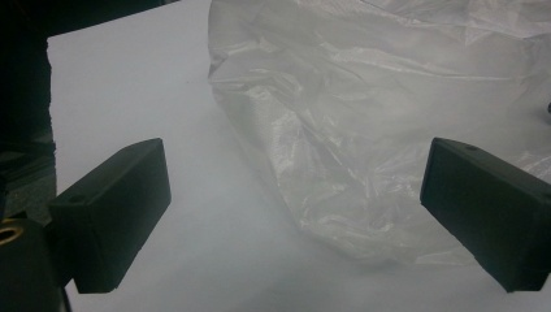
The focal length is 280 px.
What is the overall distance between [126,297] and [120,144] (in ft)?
0.345

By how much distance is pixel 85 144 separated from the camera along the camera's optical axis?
19.6 centimetres

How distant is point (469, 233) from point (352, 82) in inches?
3.31

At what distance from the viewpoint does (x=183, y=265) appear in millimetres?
133

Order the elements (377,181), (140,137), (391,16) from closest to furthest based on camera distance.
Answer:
(391,16)
(377,181)
(140,137)

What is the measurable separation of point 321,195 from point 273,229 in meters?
0.029

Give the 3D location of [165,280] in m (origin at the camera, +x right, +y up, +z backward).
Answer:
(-0.050, -0.058, -0.130)

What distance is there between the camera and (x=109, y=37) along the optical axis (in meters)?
0.327

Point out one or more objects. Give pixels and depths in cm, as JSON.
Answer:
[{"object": "bag", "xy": [364, 130], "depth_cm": 16.1}]

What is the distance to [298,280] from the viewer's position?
4.89 inches

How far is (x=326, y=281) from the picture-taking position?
0.122 metres

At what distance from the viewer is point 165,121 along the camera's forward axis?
0.681ft

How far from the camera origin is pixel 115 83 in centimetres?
25.1

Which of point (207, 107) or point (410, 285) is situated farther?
point (207, 107)

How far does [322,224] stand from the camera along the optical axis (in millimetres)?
134

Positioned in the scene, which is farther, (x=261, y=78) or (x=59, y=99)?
(x=59, y=99)

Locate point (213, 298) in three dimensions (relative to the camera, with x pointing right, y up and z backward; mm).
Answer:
(-26, -63, -123)

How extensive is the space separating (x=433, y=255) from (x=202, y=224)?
0.362ft
